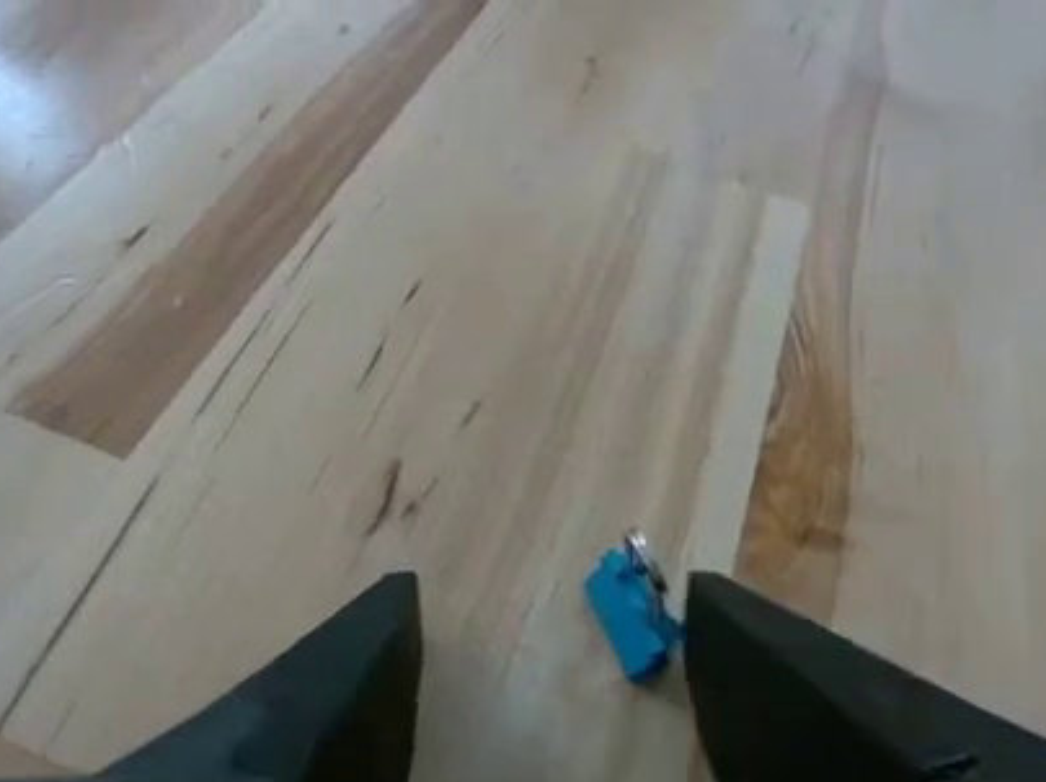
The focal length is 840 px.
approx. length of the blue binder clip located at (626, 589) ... 1.8 centimetres
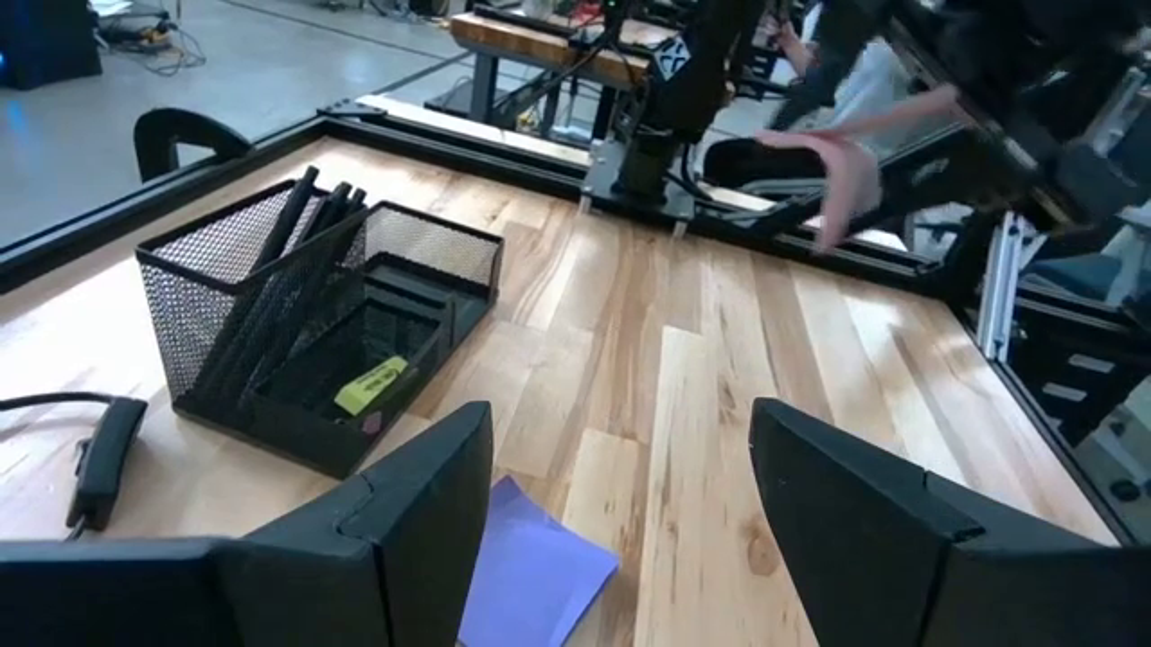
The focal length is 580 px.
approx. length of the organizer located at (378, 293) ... 16.9 centimetres
